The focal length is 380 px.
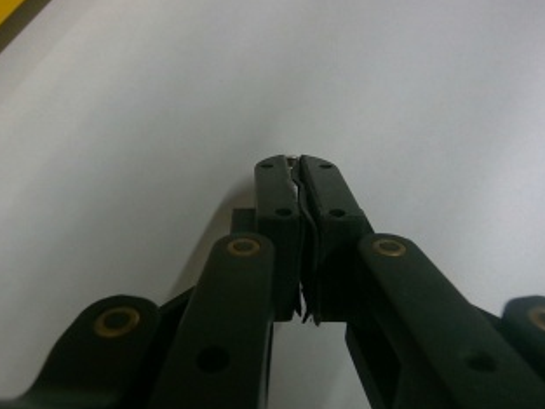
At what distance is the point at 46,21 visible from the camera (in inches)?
5.02

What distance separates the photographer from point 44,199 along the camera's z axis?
0.110 metres

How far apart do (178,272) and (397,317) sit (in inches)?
2.59

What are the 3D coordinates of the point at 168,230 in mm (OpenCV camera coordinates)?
(-30, 8, 109)

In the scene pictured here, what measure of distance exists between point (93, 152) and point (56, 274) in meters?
0.038

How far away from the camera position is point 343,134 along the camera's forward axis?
0.119 metres

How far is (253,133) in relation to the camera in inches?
4.66

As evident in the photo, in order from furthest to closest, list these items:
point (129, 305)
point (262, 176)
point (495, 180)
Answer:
point (495, 180)
point (262, 176)
point (129, 305)

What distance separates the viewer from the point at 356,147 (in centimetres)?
11.8

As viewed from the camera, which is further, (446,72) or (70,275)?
(446,72)

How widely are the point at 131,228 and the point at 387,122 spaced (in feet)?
0.279

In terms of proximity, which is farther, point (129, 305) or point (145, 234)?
point (145, 234)

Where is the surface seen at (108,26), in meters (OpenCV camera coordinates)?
(-0.056, -0.061, 0.128)

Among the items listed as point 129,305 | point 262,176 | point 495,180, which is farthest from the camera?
point 495,180

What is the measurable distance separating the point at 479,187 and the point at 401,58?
0.050 metres

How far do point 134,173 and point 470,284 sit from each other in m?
0.103

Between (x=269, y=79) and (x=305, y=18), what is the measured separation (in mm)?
28

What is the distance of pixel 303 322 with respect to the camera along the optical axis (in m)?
0.099

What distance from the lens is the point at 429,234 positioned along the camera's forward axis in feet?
0.363

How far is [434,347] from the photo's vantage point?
0.052m

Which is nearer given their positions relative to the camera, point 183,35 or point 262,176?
point 262,176

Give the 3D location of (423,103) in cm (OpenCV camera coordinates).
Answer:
(4.9, -3.3, 12.3)

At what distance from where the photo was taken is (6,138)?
0.379 feet
